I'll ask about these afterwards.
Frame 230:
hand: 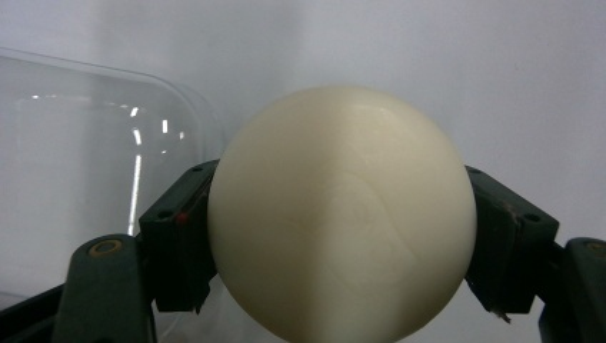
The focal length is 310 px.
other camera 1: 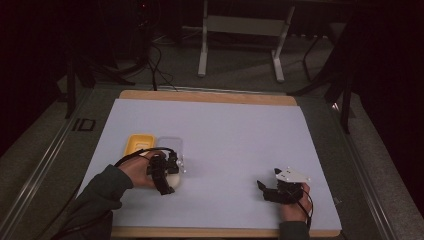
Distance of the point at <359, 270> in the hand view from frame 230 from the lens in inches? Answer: 2.6 in
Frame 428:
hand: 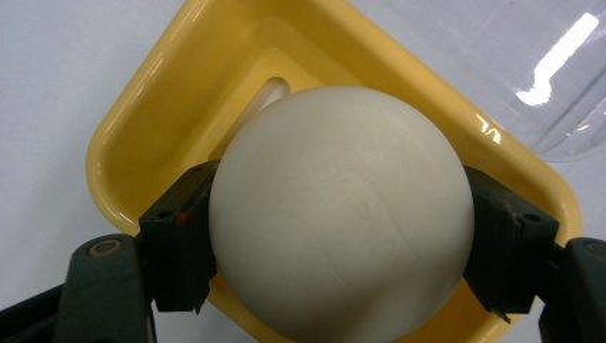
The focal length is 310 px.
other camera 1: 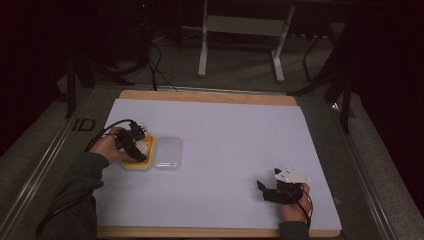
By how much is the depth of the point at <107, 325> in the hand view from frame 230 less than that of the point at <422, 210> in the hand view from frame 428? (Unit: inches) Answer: 0.8 in
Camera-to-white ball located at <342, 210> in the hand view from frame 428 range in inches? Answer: 2.6 in
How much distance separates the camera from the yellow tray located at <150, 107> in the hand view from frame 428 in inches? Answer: 3.7 in
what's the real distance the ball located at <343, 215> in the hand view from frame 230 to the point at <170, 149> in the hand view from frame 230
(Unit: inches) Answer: 3.3 in
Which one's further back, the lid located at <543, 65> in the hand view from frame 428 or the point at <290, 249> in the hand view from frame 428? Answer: the lid located at <543, 65> in the hand view from frame 428
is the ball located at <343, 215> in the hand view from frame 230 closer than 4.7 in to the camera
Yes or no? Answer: yes
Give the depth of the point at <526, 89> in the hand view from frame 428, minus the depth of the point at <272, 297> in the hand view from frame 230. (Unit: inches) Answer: 1.8 in
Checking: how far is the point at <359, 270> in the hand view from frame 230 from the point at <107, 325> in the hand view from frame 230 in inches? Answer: 1.8 in
